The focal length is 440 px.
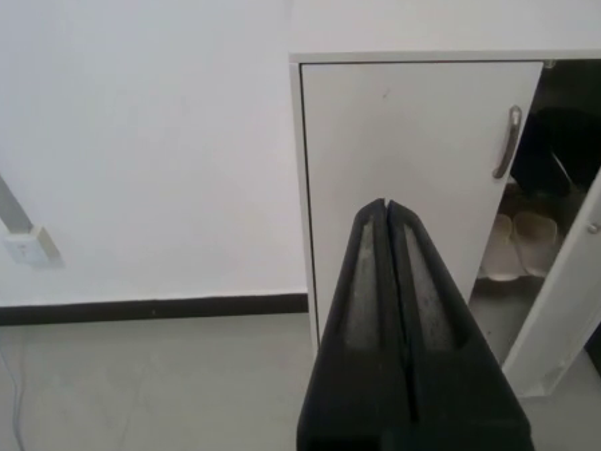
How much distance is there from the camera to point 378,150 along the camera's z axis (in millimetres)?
426

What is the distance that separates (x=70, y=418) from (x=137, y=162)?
517 mm

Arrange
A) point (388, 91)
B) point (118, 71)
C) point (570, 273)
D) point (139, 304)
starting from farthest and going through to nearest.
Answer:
point (139, 304), point (118, 71), point (570, 273), point (388, 91)

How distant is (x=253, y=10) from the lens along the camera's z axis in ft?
1.903

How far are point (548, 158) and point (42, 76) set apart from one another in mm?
698

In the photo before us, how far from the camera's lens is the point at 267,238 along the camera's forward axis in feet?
2.787

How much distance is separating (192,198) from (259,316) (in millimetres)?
332

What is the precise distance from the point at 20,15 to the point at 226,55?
0.253m

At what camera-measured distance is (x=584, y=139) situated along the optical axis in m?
0.566

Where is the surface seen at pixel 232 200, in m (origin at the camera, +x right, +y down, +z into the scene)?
(-0.117, -0.044, 0.787)

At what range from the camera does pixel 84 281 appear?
93.6cm

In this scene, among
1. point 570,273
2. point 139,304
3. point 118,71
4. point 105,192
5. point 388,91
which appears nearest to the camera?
point 388,91

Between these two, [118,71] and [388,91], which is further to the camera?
[118,71]

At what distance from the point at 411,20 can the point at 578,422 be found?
81.6 cm

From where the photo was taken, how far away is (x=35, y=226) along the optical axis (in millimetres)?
835

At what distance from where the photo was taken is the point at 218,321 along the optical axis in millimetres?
987

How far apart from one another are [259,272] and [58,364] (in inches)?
17.85

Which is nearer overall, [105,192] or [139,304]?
[105,192]

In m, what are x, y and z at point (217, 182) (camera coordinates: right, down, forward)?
(-0.137, -0.072, 0.763)

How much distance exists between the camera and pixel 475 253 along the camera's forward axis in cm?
53.6

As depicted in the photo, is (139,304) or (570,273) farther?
(139,304)

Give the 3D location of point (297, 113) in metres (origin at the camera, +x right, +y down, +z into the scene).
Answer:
(-0.001, -0.099, 0.392)

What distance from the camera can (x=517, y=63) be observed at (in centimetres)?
37.2
